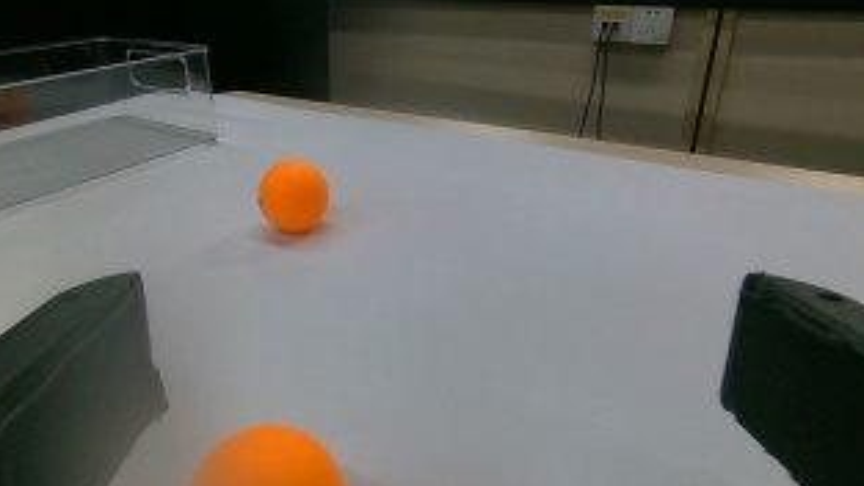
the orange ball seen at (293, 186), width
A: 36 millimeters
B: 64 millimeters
A
